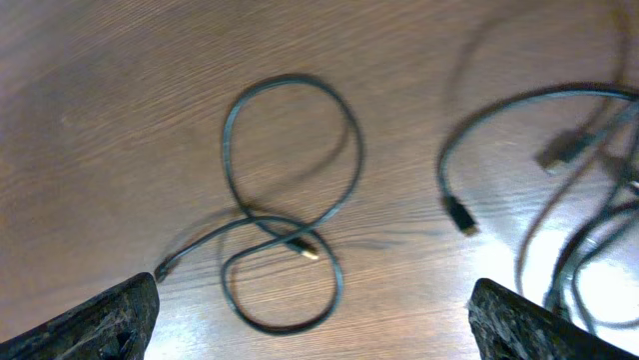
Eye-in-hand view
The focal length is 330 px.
Operator: Left or right of the claw is the small plug at column 460, row 215?
Robot: Right.
Operator: What's the remaining forward stroke to the small plug at column 460, row 215?
Robot: 169 mm.
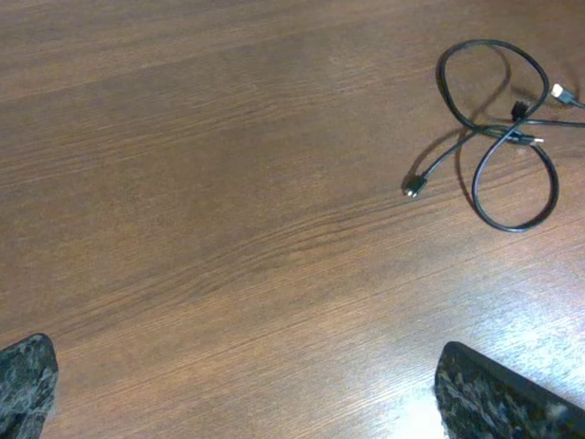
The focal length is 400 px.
Operator: Left or right of the claw is the small plug at column 417, row 182?
Robot: Right.
Operator: What's the remaining forward stroke to the small plug at column 417, row 182?
Robot: 382 mm.
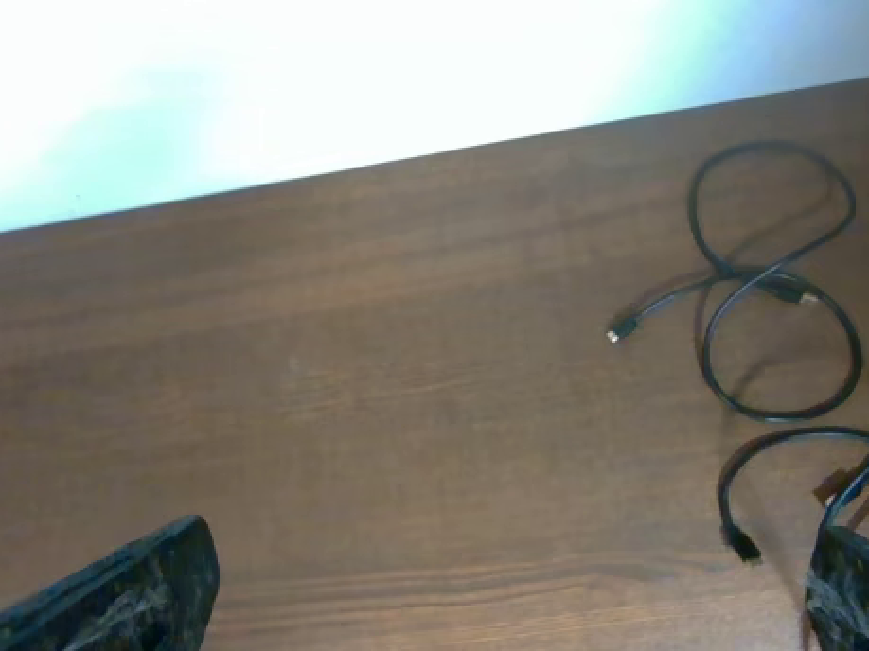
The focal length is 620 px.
Operator: Left or right of the claw is the small plug at column 739, row 540?
Robot: Right.
Operator: What's the remaining forward stroke to the small plug at column 739, row 540?
Robot: 299 mm.
